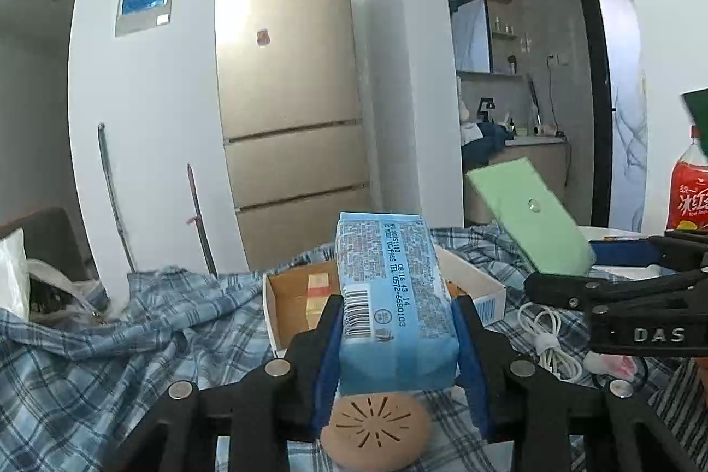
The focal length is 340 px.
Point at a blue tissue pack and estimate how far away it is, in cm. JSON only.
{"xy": [398, 343], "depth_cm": 9.8}
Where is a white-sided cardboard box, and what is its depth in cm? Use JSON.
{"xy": [483, 281], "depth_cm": 37.2}
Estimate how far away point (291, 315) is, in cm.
38.2
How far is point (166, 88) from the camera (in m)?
1.256
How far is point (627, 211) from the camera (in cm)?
174.5
